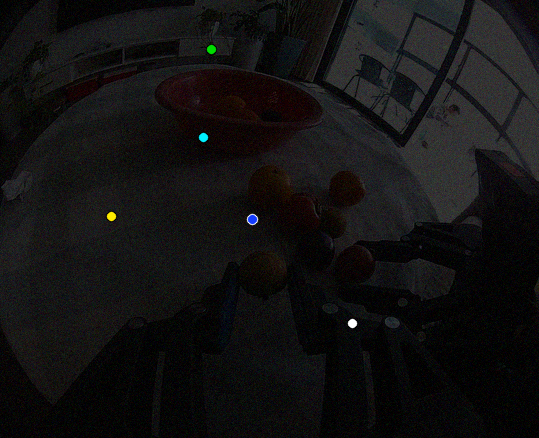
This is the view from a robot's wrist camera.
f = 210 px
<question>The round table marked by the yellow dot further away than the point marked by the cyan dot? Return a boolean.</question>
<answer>False</answer>
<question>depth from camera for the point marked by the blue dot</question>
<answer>The point marked by the blue dot sits about 174 millimeters away.</answer>
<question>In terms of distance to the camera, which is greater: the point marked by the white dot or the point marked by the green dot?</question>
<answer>It would be the point marked by the green dot.</answer>
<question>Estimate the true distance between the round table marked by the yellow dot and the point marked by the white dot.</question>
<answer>My estimate is 178 millimeters.</answer>
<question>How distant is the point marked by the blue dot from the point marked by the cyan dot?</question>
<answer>93 millimeters or so.</answer>
